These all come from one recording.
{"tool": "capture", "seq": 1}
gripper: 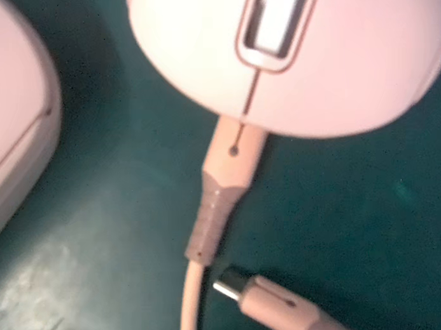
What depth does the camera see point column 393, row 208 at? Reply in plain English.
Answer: About 9.8 centimeters from the camera.
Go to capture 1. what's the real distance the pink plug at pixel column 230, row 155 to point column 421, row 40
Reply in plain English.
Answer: That's roughly 4.0 centimeters.
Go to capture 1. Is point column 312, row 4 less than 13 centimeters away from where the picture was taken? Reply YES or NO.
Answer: YES
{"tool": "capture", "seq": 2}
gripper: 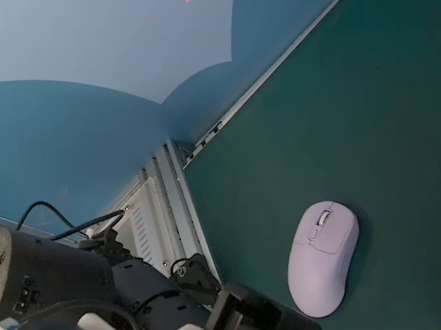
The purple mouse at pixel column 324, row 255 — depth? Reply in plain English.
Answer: Close to 43.7 centimeters.
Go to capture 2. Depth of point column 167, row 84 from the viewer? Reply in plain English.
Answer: Maybe 65.8 centimeters.
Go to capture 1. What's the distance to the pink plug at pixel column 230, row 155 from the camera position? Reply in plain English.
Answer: Depth: 9.1 centimeters.
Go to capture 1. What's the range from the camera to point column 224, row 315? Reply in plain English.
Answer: It's 10.0 centimeters away.
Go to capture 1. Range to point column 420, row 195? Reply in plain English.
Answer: Its depth is about 9.7 centimeters.
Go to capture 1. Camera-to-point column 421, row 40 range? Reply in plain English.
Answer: It's roughly 7.7 centimeters from the lens.
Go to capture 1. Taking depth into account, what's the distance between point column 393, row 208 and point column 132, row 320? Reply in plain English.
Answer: That's roughly 6.4 centimeters.
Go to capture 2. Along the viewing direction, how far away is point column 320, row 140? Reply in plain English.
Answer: Roughly 53.4 centimeters from the viewpoint.
